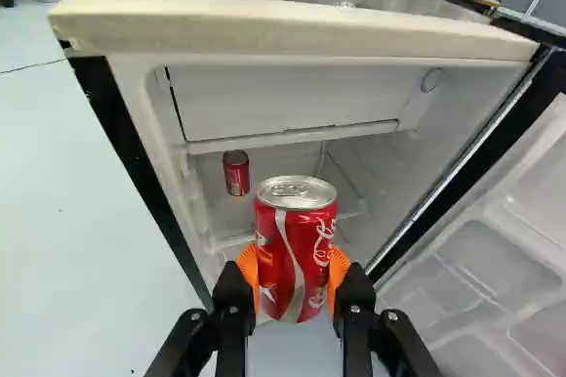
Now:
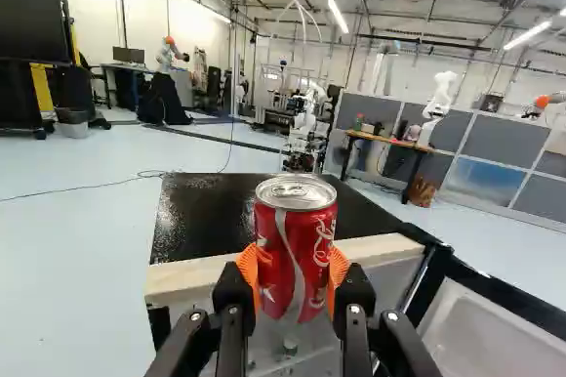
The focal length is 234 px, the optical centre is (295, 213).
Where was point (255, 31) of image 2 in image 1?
out of view
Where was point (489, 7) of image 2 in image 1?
out of view
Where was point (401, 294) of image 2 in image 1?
[469, 135]
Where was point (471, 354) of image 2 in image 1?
[553, 207]
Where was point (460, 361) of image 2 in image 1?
[532, 216]
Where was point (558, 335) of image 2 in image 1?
out of view
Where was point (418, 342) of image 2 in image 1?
on the gripper
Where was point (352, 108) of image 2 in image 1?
out of view
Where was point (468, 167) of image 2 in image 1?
hidden
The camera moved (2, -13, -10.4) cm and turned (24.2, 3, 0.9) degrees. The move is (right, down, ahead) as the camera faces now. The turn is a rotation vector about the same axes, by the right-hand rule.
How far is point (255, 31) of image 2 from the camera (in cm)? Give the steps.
Same point in image 1: out of view, so can't triangulate
Depth: about 704.6 cm
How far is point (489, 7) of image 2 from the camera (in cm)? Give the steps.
Same point in image 1: out of view, so can't triangulate
Depth: about 580.0 cm
